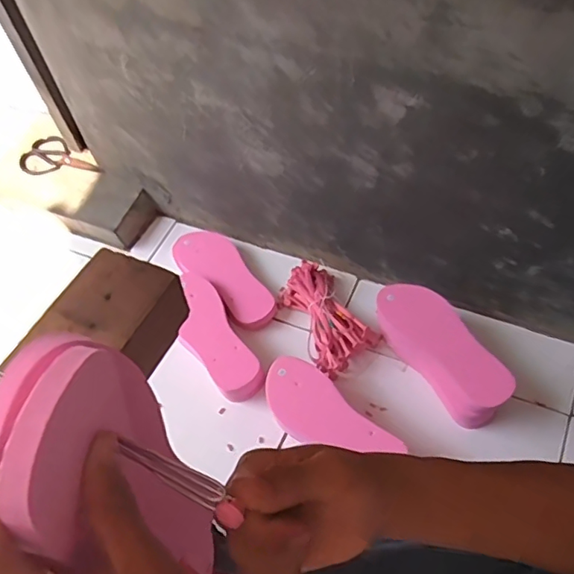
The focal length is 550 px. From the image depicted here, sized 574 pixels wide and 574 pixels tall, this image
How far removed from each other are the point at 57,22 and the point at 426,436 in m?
0.818

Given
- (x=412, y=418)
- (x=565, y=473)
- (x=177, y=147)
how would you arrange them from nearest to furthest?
(x=565, y=473), (x=412, y=418), (x=177, y=147)

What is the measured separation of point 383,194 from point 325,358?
0.878 ft

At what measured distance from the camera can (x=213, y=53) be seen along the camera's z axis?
29.97 inches

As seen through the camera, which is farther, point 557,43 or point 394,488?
point 557,43

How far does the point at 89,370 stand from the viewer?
0.736 ft

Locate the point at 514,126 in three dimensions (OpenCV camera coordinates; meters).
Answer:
(0.267, -0.187, 0.632)

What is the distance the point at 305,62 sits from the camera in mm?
710

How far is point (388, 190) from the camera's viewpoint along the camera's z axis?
80.4cm

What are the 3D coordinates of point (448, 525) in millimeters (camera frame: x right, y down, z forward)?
(106, 156, 342)

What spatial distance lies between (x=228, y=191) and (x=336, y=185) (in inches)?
8.66

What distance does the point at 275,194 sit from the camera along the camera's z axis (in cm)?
92.3

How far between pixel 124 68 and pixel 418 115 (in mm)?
457

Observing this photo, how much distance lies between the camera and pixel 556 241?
2.363 ft

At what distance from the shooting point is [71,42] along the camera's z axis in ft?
2.845

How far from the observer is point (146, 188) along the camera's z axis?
1.095m

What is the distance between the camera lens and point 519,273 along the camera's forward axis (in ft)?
2.618

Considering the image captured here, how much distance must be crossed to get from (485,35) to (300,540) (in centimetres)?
53.2

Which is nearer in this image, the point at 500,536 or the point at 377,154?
the point at 500,536

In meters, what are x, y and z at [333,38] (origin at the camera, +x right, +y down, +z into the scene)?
(0.057, -0.294, 0.665)

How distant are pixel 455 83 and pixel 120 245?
70.0 cm

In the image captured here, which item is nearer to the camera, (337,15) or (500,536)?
(500,536)

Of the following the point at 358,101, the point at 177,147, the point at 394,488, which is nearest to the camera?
the point at 394,488
